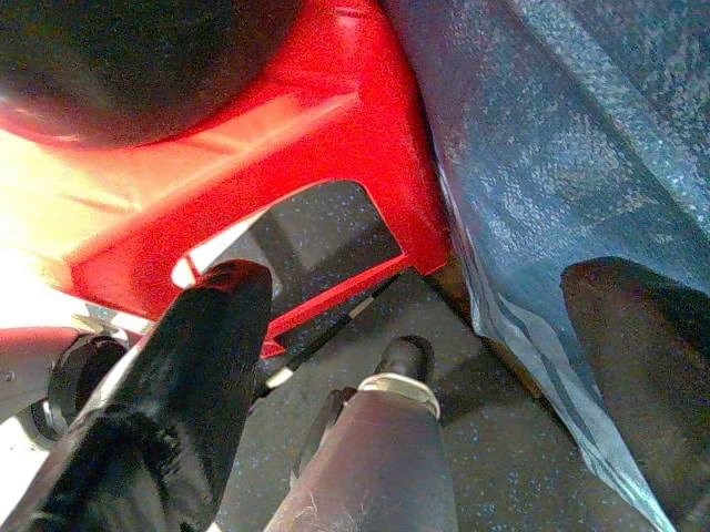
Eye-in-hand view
What's the distance from my viewpoint to pixel (x=303, y=337)? (in inches)
=> The depth is 26.8 inches.
Which lies at the greater depth: pixel (x=23, y=236) or pixel (x=572, y=497)?
=> Probably pixel (x=572, y=497).
Need depth of pixel (x=311, y=146) from the camera. (in inches)
=> Close to 11.0 inches.
What is the distance between the camera and pixel (x=330, y=173)? (in inches)
=> Somewhere near 12.3 inches.
Tell me the distance from the camera to pixel (x=392, y=204). (in inches)
=> Maybe 15.9 inches.
